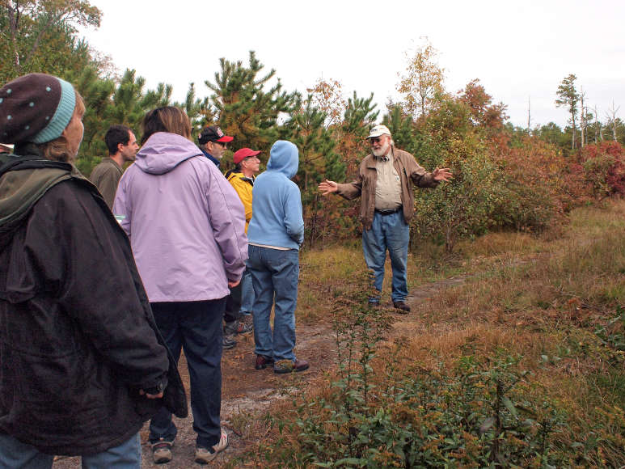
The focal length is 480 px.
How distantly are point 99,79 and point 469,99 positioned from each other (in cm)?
3263

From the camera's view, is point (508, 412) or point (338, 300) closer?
point (508, 412)

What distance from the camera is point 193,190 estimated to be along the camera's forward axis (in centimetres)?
265

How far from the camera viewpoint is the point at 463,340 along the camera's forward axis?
12.7 feet

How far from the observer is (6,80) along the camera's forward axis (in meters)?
17.2

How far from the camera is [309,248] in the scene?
10.1 m

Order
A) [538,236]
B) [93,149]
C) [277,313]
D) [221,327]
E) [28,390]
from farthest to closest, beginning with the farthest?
[538,236]
[93,149]
[277,313]
[221,327]
[28,390]

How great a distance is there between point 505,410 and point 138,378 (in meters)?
1.70

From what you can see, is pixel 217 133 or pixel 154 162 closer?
pixel 154 162

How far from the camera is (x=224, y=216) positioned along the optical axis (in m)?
2.69

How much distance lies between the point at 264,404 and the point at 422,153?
7.75 metres

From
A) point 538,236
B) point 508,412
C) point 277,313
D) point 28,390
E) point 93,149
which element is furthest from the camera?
point 538,236

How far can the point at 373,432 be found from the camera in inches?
90.9

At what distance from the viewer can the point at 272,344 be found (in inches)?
172

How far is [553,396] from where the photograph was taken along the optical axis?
272 centimetres

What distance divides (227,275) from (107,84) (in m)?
4.08

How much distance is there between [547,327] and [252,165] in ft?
11.0

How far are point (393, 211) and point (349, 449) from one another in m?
4.09

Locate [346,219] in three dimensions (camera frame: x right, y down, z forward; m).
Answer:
(0.71, -0.31, 10.06)

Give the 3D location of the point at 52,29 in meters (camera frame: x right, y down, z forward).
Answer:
(-13.44, -10.62, 24.80)

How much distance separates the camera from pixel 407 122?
10024 millimetres

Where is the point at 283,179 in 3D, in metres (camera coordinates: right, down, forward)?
(-0.25, -0.47, 4.11)

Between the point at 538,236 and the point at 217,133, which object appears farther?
the point at 538,236
